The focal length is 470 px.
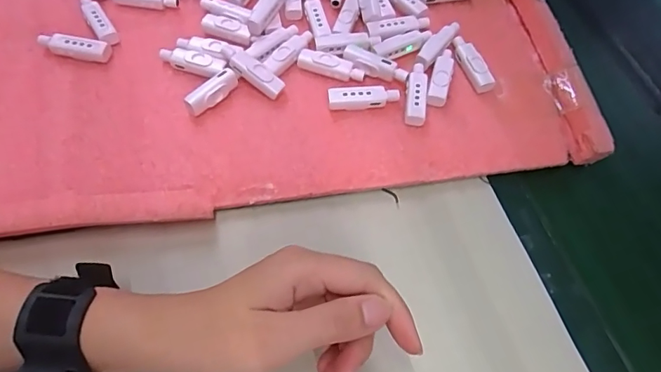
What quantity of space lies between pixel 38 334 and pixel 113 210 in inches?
3.54

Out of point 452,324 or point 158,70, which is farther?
point 158,70

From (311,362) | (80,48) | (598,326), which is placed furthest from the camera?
(80,48)

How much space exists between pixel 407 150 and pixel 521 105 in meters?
0.111

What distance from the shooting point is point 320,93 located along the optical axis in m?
0.387

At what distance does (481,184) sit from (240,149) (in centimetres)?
18.6

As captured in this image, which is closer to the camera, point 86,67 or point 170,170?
point 170,170

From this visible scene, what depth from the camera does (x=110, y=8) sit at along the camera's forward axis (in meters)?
0.421

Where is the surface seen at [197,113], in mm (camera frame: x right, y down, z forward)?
(-102, -56, 365)

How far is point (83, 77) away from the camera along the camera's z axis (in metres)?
0.383

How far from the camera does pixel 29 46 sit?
0.396 m

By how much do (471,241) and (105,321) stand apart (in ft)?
0.789

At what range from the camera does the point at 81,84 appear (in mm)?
381

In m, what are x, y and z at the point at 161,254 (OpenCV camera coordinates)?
(-0.119, 0.048, 0.332)

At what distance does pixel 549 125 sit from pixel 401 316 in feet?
0.764

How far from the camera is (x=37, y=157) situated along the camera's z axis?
346 mm

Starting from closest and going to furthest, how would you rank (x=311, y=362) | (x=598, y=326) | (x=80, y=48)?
(x=311, y=362) < (x=598, y=326) < (x=80, y=48)

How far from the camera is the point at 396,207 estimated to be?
0.356 m

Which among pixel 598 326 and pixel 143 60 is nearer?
pixel 598 326

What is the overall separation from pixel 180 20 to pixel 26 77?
0.435ft

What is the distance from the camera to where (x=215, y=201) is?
0.335 m

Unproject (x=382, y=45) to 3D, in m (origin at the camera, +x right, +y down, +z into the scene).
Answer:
(0.043, -0.119, 0.400)

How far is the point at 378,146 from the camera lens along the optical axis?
14.29 inches
